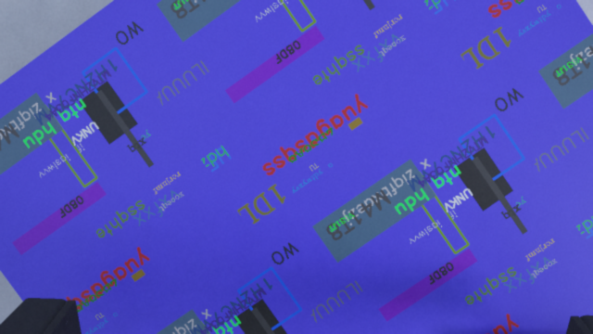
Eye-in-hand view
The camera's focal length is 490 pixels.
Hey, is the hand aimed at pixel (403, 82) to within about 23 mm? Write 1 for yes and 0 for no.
0

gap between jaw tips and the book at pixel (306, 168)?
About 36 mm

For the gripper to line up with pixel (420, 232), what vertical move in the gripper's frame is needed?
Up by 12 mm

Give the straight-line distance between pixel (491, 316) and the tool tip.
About 44 mm

